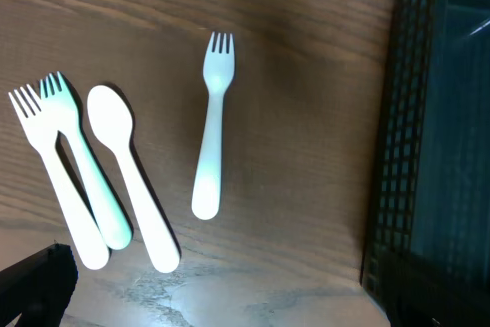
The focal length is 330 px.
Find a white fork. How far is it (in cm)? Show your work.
Position in the image: (220, 53)
Edge pixels: (202, 219), (222, 34)
Span in pixels = √((222 − 202)² + (219 − 34)²) = 186 px
Actual span ≈ 16.0 cm
Depth = focal length × actual span ÷ span in pixels = 330 × 16.0 ÷ 186 = 28.4 cm
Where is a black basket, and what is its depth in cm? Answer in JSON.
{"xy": [455, 202], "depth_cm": 26.8}
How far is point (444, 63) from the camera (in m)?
0.28
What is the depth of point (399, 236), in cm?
20.9
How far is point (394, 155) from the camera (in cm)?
24.0
